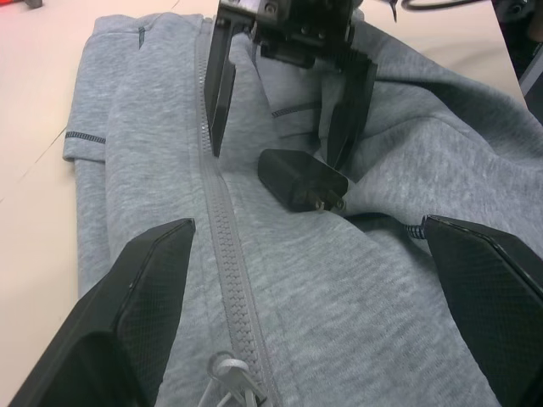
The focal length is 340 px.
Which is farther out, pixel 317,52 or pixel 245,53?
pixel 245,53
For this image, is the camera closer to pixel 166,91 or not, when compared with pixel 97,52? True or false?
true
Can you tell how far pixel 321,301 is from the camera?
12 cm
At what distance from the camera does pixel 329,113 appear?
21 cm
